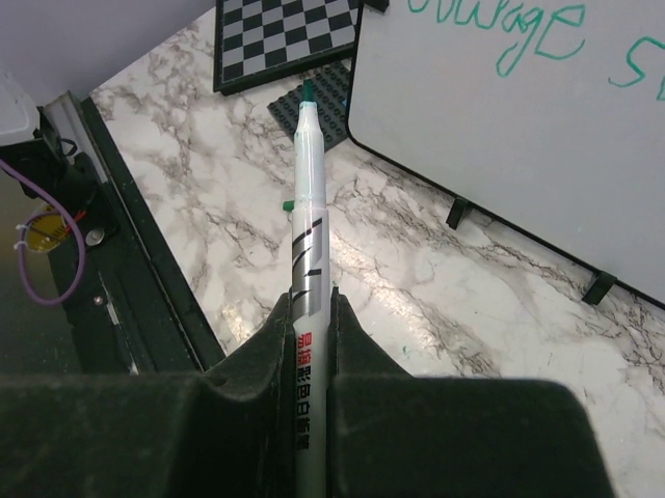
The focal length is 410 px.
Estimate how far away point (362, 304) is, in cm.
43.6
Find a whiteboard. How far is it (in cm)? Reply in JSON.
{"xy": [527, 108], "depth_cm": 34.6}
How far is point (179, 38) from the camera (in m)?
0.75
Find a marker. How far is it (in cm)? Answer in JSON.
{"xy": [310, 287], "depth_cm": 10.5}
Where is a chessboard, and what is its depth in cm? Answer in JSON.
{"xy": [268, 40], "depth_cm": 64.3}
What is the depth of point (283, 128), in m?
0.58
